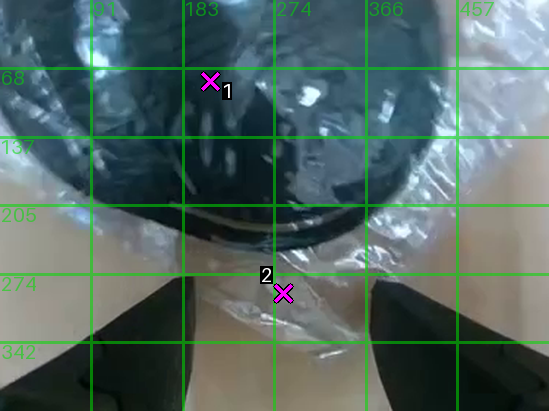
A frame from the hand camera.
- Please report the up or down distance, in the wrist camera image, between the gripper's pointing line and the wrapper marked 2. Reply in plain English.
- Aligning the fingers with the wrapper marked 2, as seen in the wrist camera, takes a vertical move of 0.3 cm up.
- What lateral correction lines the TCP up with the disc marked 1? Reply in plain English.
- The arm's lateral step to align the jaws with the disc marked 1 is 1.6 cm to the left.
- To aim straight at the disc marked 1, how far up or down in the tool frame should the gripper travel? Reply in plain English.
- In the gripper frame, the vertical correction needed to align with the disc marked 1 is 4.8 cm up.
